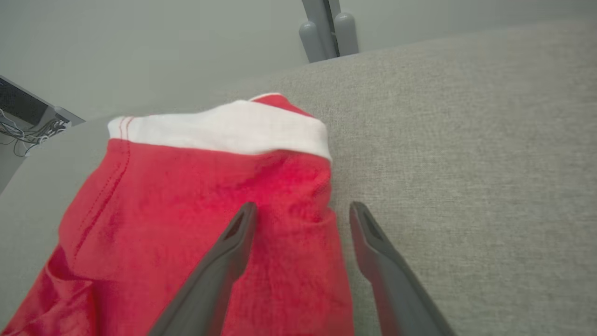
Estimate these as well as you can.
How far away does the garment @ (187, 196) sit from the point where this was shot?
Approximately 0.128 m.
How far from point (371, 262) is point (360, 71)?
Roughly 0.169 m.
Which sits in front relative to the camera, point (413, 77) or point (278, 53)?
Point (413, 77) sits closer.
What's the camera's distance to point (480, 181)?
Around 0.117 m.
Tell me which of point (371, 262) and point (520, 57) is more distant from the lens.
Point (520, 57) is farther.
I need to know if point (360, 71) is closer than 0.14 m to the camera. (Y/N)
N
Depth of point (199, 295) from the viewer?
0.063 m, roughly.
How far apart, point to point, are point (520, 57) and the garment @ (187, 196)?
Looks like 0.230 m.
